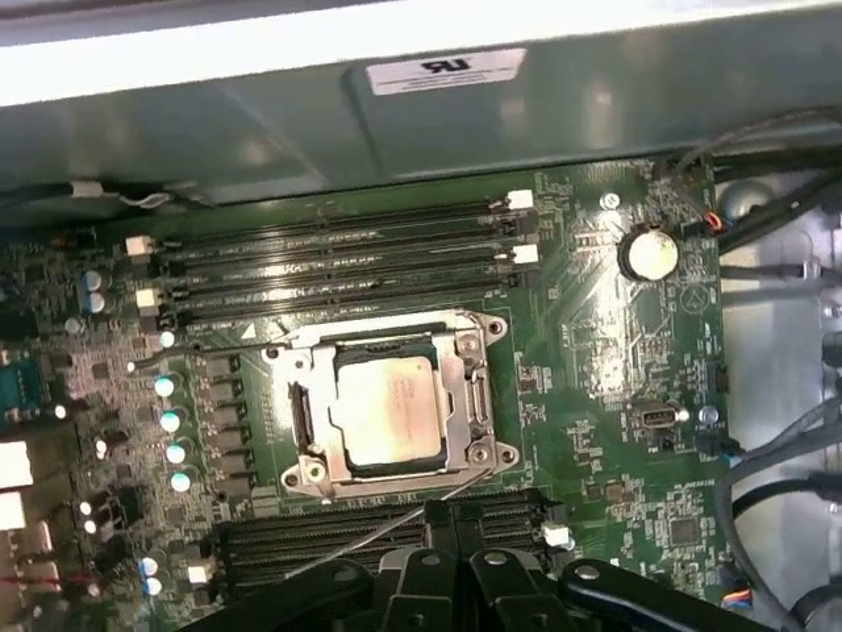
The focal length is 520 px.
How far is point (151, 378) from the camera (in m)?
0.22
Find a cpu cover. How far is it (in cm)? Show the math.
Position in the image: (467, 396)
Edges: (377, 318), (395, 494)
Span in the image = √((395 − 377)² + (494 − 318)²) = 177 px
True span ≈ 7.6 cm
Distance from the camera = focal length × true span / span in the image = 520 × 7.6 / 177 = 22.3 cm
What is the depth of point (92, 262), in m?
0.22
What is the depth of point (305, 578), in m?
0.10
